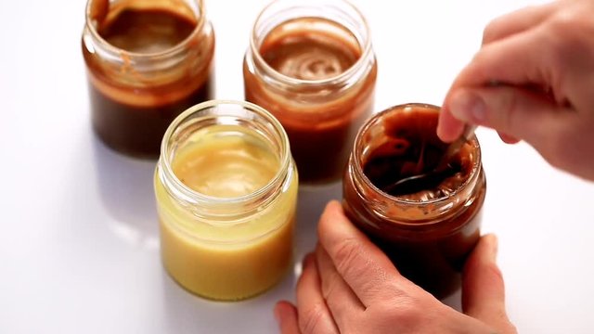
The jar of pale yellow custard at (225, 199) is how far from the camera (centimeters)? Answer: 62.0 centimeters
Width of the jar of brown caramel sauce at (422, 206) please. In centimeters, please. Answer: 5.8 centimeters
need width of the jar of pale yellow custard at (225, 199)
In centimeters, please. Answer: 5.9 centimeters
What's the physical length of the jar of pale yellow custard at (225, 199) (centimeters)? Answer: 8.5 centimeters
